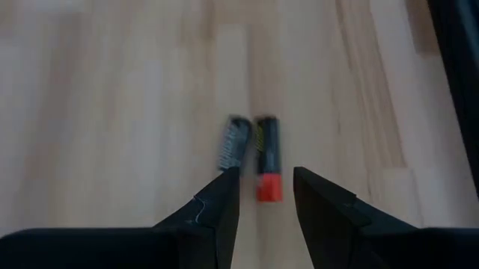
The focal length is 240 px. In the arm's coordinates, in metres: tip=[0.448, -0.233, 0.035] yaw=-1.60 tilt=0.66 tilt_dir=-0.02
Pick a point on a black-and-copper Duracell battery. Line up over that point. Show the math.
Black-and-copper Duracell battery: pixel (268, 187)
Where the gripper would land: (261, 183)
Error right in the picture: about 0.003 m
Error up in the picture: about -0.003 m
Picture right, in the arm's axes = (cos(yaw), sin(yaw)) = (cos(-1.60), sin(-1.60)) = (-0.029, -1.000)
Picture up, in the arm's axes = (-sin(yaw), cos(yaw)) = (1.000, -0.029)
Move = error right * picture right + error up * picture up = 0.003 * (-0.029, -1.000) + (-0.003) * (1.000, -0.029) = (-0.003, -0.003) m
New position = tip + move = (0.448, -0.233) + (-0.003, -0.003) = (0.445, -0.236) m
Length of the move = sqrt((-0.003)^2 + (-0.003)^2) = 0.004 m
Lined up before the move (within 0.02 m)? 0.004 < 0.02, so yes
